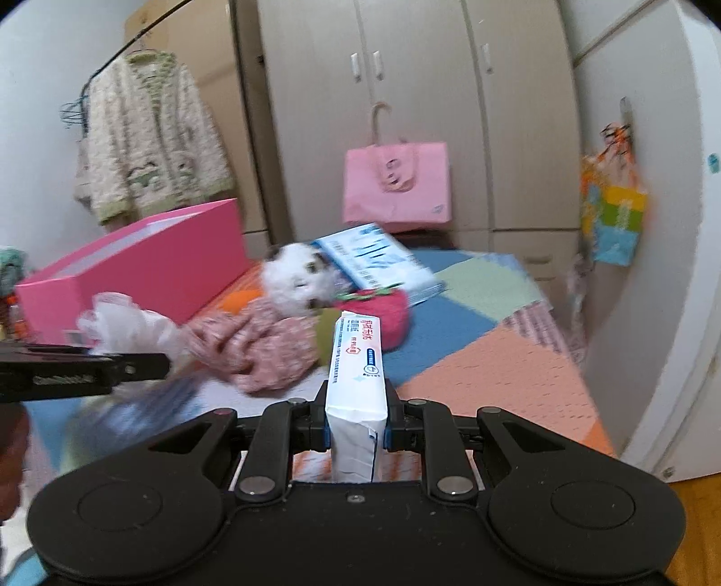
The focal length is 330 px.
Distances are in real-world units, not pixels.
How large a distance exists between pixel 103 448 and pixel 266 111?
1.415 m

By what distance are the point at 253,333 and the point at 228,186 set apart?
44.06 inches

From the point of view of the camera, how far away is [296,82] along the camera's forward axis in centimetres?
93.3

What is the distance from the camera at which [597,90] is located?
2.099 ft

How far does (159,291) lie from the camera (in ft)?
1.018

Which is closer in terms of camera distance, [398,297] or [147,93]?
[398,297]

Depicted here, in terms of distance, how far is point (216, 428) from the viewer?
77 mm

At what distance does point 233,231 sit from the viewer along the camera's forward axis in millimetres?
444

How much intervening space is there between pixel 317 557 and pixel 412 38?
1200 mm

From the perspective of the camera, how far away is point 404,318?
0.859ft

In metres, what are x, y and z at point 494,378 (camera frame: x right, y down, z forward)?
(0.096, 0.045, 0.214)

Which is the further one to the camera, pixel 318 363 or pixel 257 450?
pixel 318 363

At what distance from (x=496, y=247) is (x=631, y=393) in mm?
667

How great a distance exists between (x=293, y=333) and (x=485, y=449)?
189mm

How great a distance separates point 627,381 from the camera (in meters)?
0.651

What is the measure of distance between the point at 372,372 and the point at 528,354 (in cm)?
16.8

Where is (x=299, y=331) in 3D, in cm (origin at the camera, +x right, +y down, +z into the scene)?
(-4.2, 1.5, 25.2)

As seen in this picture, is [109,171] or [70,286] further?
[109,171]

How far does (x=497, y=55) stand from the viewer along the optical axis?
764 millimetres

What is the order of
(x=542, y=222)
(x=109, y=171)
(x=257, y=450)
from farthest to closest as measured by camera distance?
(x=542, y=222), (x=109, y=171), (x=257, y=450)

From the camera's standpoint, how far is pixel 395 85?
888 mm

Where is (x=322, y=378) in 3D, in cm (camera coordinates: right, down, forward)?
(-2.4, 4.8, 24.1)

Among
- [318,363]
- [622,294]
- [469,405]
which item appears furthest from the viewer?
[622,294]
